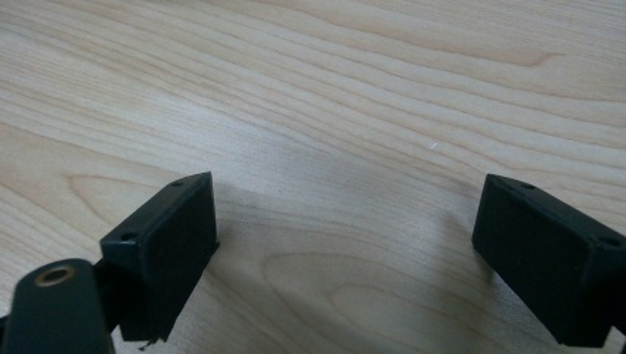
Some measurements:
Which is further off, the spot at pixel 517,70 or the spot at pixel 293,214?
the spot at pixel 517,70
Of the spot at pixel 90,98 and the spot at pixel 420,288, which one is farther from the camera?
the spot at pixel 90,98
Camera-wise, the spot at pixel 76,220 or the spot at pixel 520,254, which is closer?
the spot at pixel 520,254
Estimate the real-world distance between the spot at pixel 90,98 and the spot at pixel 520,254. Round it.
roughly 0.16 m
